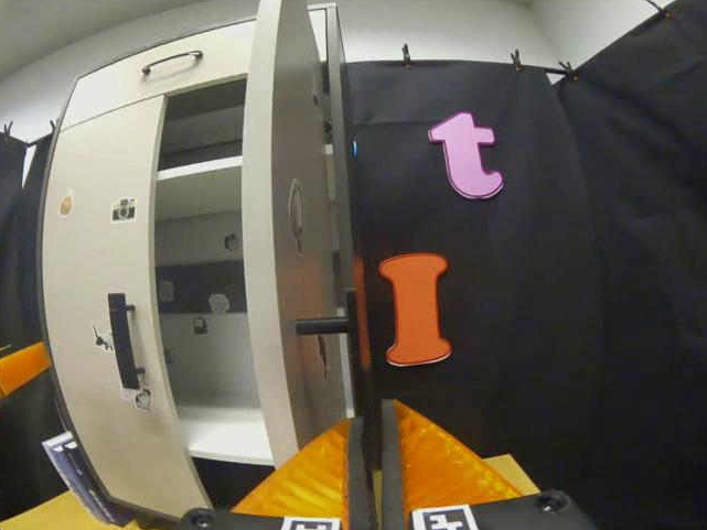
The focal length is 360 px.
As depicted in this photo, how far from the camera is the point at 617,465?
0.642 meters

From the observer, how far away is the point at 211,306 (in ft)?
2.413

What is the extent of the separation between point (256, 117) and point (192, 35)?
561 mm

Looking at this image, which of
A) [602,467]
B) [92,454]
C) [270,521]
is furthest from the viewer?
[602,467]

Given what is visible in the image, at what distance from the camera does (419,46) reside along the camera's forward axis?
1649 millimetres

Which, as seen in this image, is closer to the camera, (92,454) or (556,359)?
(92,454)

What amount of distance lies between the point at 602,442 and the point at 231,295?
1.139m

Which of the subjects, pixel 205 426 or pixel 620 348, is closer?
pixel 205 426

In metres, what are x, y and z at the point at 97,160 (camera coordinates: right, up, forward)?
(-0.425, 0.197, 0.450)

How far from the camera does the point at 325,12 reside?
0.464 m

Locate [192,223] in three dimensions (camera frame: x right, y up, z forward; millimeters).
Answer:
(-369, 109, 746)

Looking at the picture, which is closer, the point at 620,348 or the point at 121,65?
the point at 121,65

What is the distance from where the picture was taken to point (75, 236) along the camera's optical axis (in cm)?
44.1

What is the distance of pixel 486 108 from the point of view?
3.107 ft

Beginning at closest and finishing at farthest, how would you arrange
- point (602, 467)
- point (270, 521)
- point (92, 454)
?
point (270, 521), point (92, 454), point (602, 467)

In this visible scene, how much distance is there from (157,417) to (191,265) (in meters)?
0.420

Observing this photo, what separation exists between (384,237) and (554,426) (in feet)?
2.709

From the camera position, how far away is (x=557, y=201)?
895mm

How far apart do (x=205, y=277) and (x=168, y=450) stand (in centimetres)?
43.7

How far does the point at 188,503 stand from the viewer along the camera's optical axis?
0.414 metres

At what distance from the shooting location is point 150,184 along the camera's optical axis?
439 mm

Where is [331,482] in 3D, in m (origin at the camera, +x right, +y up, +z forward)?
(-0.007, -0.072, 0.086)

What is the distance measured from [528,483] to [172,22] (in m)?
2.996
